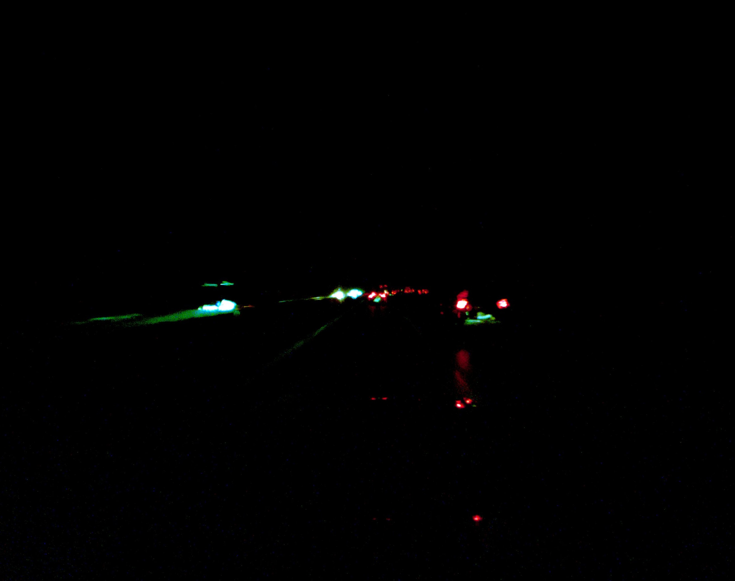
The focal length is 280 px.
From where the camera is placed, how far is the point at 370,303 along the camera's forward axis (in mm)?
28900

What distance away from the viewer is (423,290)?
72.4 metres

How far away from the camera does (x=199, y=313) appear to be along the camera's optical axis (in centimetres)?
822

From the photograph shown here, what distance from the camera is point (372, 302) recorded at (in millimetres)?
28913

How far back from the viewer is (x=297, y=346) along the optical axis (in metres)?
7.94

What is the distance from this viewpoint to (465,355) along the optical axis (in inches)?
254

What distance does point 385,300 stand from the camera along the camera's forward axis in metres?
28.9

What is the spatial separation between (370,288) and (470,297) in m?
20.6

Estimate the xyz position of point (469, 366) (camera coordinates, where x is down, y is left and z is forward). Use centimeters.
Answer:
(159, -201, 572)

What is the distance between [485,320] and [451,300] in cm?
262

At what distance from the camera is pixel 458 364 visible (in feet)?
19.1

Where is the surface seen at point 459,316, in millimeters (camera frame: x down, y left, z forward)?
(844, -2696, 8497)

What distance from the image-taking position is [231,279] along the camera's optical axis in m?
31.6

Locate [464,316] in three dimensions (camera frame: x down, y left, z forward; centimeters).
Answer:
(85, -281, 845)
